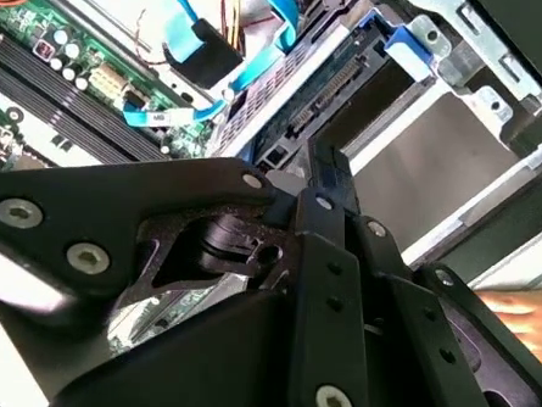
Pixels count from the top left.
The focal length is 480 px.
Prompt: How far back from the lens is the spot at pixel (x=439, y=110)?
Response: 29cm, roughly.

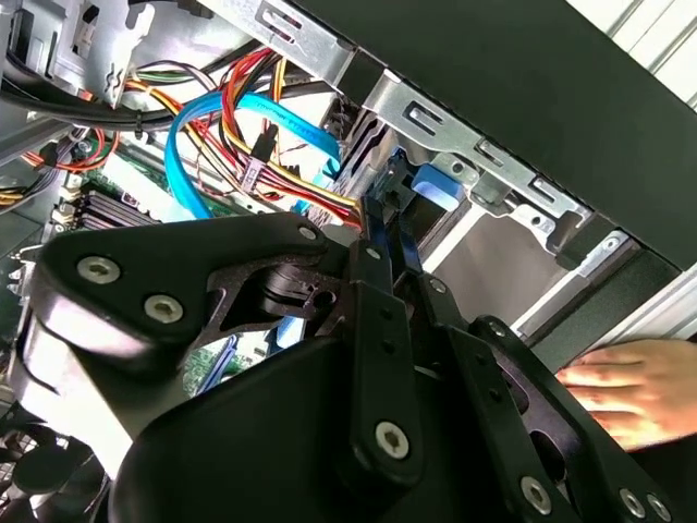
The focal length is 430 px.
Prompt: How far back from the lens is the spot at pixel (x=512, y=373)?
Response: 11cm, roughly.

